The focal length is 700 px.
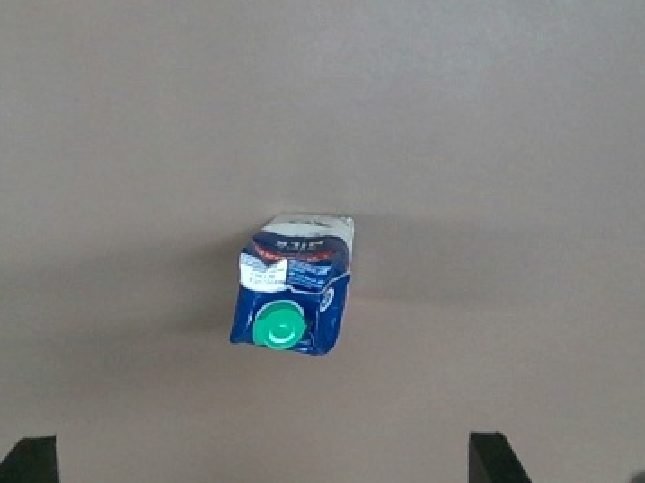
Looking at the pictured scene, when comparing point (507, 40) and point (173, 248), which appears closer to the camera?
point (507, 40)

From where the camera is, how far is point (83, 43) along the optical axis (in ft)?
2.07

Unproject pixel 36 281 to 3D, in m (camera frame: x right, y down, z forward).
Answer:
(-0.278, 0.038, 0.673)

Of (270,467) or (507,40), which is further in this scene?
(270,467)

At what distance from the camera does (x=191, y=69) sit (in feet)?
2.07

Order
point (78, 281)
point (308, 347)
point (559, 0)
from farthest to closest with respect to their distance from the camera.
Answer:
point (78, 281) → point (559, 0) → point (308, 347)

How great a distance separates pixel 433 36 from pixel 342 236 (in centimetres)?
20.5

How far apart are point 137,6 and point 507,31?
33.8 centimetres

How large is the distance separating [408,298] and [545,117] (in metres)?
0.21

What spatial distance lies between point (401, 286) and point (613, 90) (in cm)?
26.2

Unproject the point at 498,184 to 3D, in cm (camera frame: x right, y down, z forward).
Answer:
(16.2, -5.3, 64.1)

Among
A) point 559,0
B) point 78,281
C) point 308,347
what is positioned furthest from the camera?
point 78,281

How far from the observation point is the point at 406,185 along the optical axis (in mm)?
645

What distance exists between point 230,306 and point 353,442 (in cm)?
17.9

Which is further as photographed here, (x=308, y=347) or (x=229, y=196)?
(x=229, y=196)

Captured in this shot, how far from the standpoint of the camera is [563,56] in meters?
0.62

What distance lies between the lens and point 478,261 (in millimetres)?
655

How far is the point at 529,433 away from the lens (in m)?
0.69

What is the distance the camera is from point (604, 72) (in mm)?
619

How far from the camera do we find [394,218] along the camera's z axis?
0.65m

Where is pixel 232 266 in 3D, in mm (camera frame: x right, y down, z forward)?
(-86, 23, 664)

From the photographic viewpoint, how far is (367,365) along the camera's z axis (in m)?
0.68

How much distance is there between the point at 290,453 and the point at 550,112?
0.41 m
